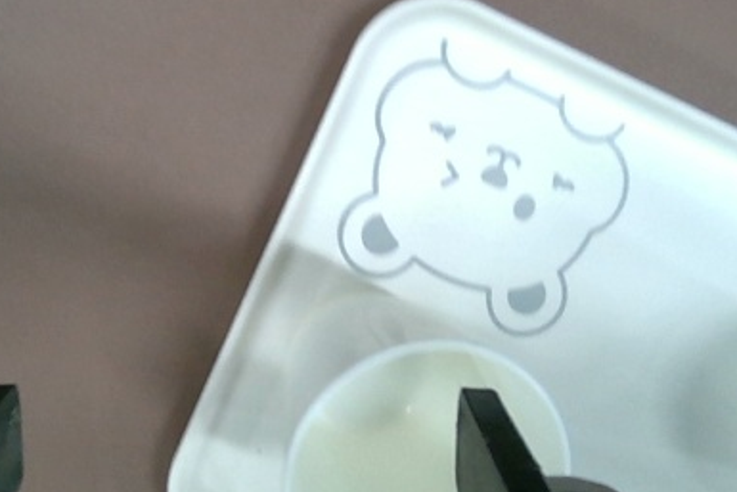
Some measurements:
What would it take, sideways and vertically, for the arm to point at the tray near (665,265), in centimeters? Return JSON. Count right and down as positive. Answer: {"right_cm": 15.6, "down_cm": -0.7}
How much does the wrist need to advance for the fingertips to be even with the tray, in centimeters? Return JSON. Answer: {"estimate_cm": 12.1}
